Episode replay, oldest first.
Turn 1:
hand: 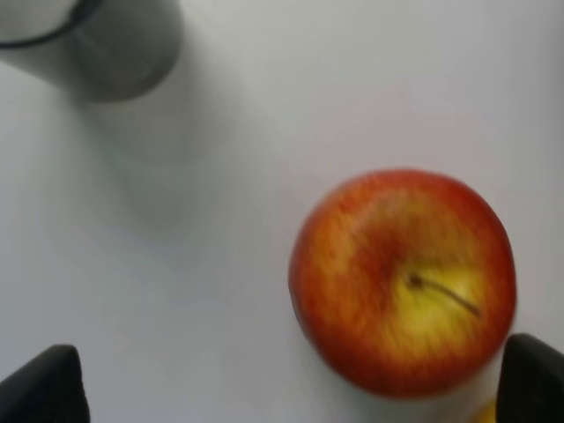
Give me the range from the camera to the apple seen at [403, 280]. 16.8 cm
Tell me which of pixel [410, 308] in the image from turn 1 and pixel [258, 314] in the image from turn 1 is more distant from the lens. Pixel [258, 314] in the image from turn 1
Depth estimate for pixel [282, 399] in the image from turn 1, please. 23.2 cm
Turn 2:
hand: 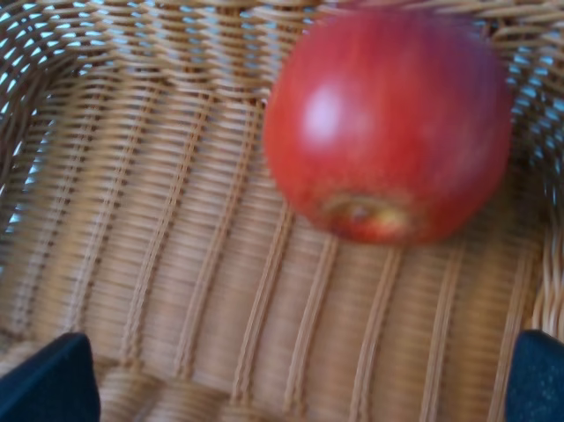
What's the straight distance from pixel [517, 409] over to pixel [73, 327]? 17.9 cm
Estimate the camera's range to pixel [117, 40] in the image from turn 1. 17.0 cm
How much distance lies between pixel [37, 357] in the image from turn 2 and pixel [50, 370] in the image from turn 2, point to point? 0.6 cm
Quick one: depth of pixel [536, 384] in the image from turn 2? 10.2 cm
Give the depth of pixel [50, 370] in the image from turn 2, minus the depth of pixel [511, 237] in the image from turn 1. -12.9 cm
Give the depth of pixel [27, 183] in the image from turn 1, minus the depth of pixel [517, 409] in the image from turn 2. 11.8 cm
